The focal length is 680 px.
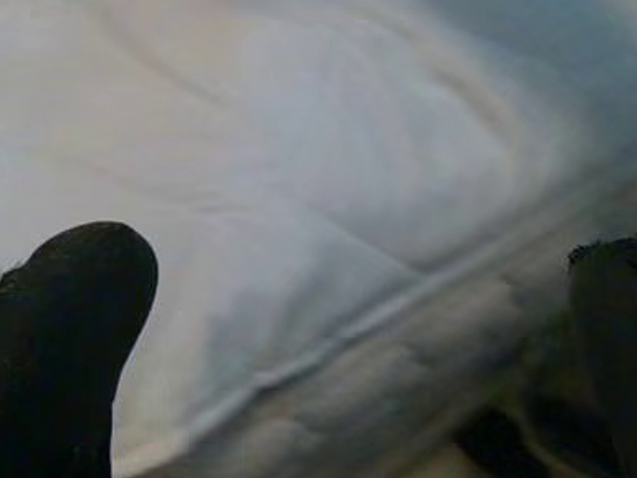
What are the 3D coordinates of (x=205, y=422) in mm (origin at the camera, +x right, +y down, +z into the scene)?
(-48, 79, 294)

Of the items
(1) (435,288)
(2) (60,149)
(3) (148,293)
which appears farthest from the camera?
(1) (435,288)

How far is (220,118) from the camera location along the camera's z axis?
30.6 centimetres

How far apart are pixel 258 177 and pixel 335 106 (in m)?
0.05

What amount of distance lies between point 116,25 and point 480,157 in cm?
18.7

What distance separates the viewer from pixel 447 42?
332mm

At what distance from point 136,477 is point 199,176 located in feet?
0.43

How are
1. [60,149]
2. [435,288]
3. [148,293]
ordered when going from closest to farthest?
[148,293] → [60,149] → [435,288]

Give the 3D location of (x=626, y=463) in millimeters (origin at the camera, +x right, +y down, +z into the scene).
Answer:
(38, 28, 87)

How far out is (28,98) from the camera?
309 mm

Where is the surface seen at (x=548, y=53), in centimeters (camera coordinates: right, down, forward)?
(11.4, -9.3, 33.8)

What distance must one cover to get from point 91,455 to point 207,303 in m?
0.21

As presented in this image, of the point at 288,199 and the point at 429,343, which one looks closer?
the point at 288,199

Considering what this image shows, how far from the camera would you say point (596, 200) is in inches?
14.52

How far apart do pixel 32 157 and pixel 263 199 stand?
105mm

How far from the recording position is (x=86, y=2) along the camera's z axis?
0.33 m

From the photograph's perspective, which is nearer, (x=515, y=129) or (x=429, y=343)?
(x=515, y=129)

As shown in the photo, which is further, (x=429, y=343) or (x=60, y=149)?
(x=429, y=343)

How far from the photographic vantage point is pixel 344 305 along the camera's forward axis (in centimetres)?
31.8

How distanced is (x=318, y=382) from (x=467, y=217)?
0.11 meters

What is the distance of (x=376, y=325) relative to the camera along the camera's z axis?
1.116 feet

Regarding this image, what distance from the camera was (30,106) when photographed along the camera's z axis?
1.008 feet

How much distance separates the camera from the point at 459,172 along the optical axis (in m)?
0.32
